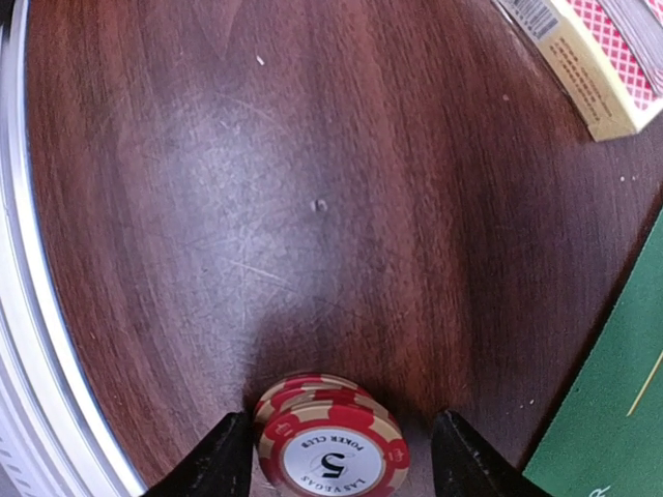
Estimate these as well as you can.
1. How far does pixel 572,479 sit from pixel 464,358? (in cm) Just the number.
8
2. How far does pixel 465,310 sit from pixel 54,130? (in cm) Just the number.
14
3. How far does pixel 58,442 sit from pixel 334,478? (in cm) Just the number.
13
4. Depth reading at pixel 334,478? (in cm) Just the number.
8
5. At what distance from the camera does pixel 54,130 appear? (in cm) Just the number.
9
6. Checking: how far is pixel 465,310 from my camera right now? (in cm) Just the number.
9
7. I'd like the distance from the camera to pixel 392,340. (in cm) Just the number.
9
